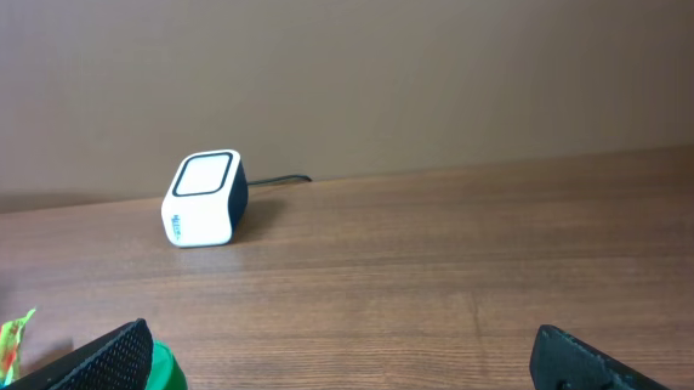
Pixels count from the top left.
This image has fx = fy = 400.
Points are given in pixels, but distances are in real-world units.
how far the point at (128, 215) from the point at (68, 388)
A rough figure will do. 638 mm
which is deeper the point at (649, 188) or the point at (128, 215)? the point at (128, 215)
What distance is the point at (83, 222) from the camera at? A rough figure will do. 622 mm
